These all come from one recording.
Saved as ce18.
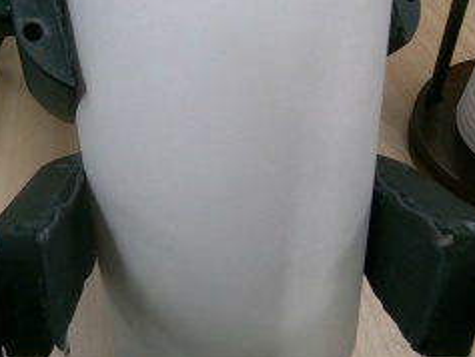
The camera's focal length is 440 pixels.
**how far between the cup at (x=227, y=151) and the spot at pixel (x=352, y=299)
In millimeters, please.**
roughly 43 mm

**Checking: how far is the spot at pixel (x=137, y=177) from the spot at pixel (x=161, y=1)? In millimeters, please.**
roughly 28 mm

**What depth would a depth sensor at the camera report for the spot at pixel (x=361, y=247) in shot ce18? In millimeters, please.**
roughly 87 mm

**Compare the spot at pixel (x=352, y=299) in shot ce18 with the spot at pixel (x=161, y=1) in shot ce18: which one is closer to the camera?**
the spot at pixel (x=161, y=1) in shot ce18

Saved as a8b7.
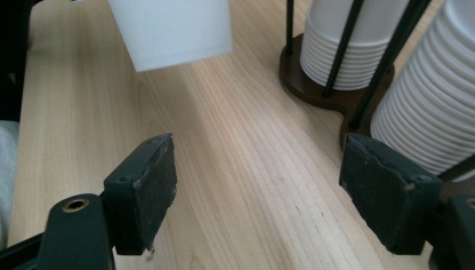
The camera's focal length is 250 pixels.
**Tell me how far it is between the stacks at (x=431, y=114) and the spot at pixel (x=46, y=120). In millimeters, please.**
roughly 321 mm

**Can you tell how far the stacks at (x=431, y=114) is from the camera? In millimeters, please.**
roughly 135 mm

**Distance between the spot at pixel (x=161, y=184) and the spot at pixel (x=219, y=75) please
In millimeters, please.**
roughly 196 mm

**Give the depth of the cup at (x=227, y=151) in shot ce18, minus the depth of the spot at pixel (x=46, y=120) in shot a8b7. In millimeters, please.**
-183 mm

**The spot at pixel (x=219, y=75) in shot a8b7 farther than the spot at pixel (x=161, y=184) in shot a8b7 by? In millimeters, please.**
roughly 179 mm

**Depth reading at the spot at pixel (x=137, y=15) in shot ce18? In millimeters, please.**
roughly 60 mm

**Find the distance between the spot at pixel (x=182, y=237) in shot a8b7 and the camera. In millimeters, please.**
roughly 176 mm

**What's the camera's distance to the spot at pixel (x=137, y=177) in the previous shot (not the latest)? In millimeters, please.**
roughly 71 mm

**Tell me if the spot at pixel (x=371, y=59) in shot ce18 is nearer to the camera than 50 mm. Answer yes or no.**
no

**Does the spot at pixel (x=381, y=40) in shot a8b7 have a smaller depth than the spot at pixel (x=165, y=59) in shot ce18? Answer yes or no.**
no

